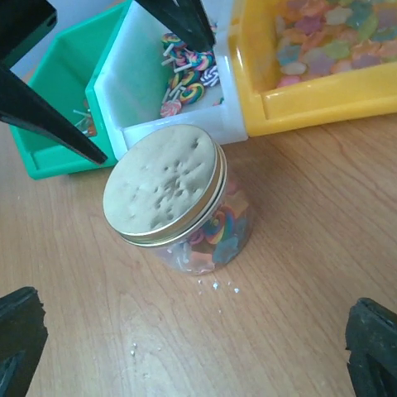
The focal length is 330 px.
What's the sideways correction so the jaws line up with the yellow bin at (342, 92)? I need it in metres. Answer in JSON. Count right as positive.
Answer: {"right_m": 0.089}
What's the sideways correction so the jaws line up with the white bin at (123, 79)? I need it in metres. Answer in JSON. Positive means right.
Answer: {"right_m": -0.069}
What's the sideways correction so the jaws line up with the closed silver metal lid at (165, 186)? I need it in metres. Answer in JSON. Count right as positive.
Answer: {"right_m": -0.020}
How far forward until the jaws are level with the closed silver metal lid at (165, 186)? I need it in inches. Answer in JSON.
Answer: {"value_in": 4.0}
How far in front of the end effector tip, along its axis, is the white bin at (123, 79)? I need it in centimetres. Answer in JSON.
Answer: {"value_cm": 23.6}
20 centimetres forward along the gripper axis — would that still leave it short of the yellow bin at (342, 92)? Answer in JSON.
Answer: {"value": false}
